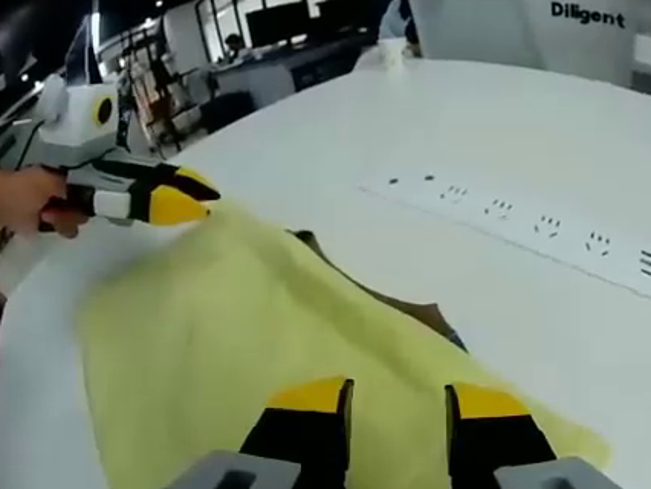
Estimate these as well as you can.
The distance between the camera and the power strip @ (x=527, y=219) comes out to 20.7 cm.
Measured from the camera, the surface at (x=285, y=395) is 9.8 cm away.
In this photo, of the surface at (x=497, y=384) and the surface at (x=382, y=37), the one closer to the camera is the surface at (x=497, y=384).
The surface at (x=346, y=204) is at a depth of 28.1 cm.
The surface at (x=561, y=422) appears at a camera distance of 9.7 cm.
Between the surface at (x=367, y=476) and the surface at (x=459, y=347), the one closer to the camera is the surface at (x=367, y=476).
